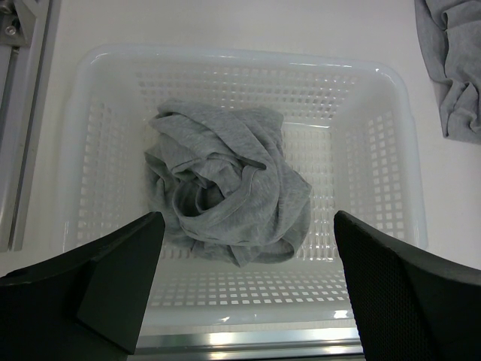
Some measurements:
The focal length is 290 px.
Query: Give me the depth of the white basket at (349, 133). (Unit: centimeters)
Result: I'd estimate 38.4 cm.
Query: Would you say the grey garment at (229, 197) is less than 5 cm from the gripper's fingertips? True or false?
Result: false
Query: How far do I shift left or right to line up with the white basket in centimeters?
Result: Just about 13.5 cm to the right.
